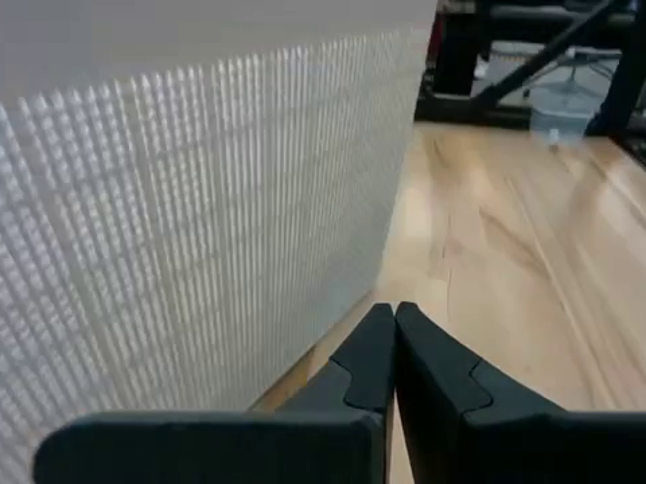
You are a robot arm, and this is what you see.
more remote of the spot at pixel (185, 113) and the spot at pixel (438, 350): spot at pixel (185, 113)
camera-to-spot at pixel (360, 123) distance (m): 0.220
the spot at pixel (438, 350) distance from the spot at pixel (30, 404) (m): 0.123
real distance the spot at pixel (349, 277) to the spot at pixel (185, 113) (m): 0.181
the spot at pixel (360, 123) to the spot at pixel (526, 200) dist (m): 0.328
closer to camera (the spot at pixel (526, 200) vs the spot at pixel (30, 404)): spot at pixel (30, 404)
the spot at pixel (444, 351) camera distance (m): 0.076
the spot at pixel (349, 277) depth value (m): 0.295
